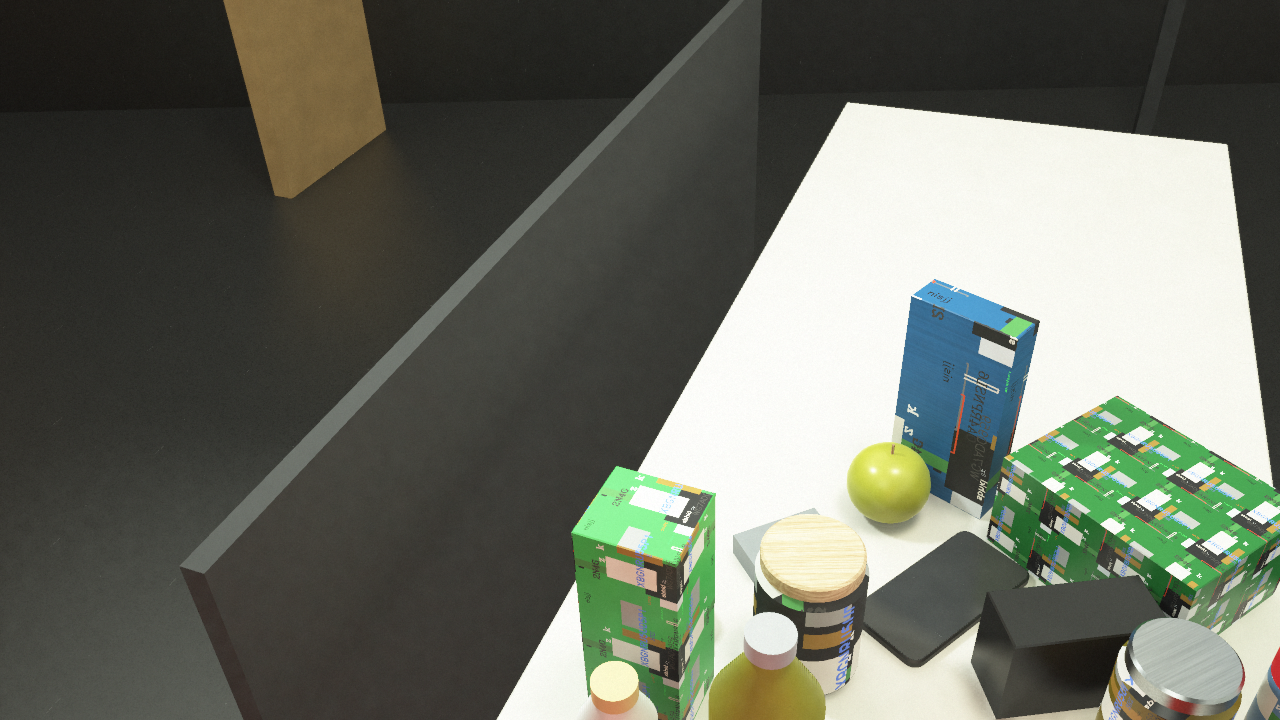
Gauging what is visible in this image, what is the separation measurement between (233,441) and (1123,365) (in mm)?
1877

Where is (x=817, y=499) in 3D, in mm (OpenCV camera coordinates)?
(162, 127, 966)

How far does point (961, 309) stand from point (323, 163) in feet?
9.517

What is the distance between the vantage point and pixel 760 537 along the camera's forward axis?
0.900 m

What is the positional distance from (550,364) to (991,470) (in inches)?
18.59

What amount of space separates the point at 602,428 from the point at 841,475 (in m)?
0.423

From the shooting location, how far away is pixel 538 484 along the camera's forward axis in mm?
1176

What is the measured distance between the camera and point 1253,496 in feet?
2.679

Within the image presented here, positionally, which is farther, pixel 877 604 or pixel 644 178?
pixel 644 178

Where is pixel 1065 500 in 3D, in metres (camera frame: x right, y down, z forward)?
(0.330, 0.109, 0.821)

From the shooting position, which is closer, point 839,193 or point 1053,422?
point 1053,422

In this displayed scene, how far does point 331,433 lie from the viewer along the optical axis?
2.584ft

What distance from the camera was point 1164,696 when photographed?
2.135 ft

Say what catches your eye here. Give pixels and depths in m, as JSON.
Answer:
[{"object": "jar", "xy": [1174, 675], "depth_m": 0.657}]

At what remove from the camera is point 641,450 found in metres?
1.516

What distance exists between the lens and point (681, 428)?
41.53 inches

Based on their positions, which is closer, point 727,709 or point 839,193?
point 727,709

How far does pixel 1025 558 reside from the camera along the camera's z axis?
0.884 meters
